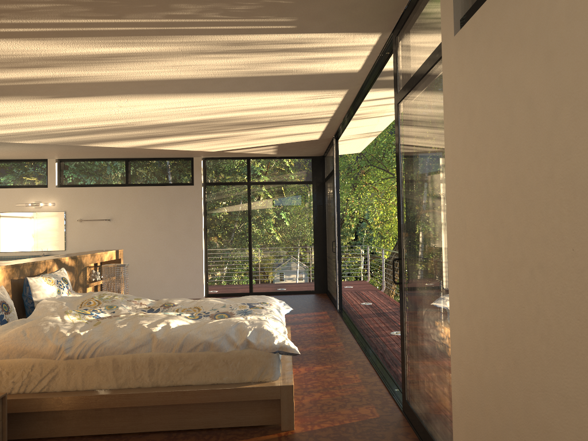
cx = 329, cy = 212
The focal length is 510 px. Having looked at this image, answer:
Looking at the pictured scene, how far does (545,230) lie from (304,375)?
313 cm

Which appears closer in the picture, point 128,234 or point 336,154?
point 336,154

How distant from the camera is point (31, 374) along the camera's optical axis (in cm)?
299

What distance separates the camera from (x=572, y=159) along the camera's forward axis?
4.10ft

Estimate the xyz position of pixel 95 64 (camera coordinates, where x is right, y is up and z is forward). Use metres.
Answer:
(-1.37, 0.87, 2.97)

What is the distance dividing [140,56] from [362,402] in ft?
8.64

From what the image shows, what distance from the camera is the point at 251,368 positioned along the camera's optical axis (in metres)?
3.10

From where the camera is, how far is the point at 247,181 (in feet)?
29.9

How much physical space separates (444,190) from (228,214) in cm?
710

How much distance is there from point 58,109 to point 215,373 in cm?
225

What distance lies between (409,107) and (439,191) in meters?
0.74

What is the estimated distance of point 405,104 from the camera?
10.1 feet

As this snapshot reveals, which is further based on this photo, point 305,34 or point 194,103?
point 194,103

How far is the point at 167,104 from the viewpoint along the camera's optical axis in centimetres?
410

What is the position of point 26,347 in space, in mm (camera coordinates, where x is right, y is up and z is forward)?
(-1804, -799, 3022)

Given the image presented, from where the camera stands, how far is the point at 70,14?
233cm

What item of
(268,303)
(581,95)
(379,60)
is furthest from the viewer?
(268,303)

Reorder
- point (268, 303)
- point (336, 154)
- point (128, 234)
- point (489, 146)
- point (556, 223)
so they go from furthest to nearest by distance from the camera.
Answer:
point (128, 234), point (336, 154), point (268, 303), point (489, 146), point (556, 223)

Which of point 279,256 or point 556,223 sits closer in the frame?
point 556,223

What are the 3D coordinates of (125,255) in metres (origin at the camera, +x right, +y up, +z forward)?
(-3.53, -0.73, 8.77)

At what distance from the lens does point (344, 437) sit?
9.53 feet

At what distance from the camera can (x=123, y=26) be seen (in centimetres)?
255

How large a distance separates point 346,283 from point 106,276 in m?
5.97
